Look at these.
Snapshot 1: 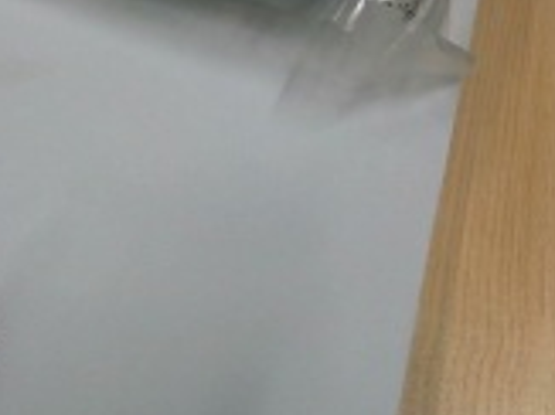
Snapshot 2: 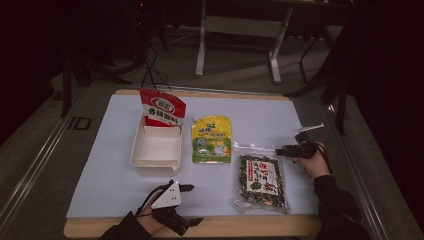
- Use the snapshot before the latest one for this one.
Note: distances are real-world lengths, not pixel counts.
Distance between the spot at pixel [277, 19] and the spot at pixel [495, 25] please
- 92 millimeters
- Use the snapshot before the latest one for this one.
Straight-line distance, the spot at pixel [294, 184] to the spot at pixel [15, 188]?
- 68 millimeters
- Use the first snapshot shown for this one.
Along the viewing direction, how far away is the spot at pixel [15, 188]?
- 178 millimeters
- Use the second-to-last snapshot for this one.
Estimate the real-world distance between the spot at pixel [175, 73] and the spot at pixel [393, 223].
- 79 millimeters
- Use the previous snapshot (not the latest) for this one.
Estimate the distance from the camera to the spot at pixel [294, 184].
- 187 millimeters
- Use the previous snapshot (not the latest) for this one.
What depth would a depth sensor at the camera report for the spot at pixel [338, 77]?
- 220 millimeters
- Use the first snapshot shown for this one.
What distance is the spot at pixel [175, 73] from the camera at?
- 214 millimeters
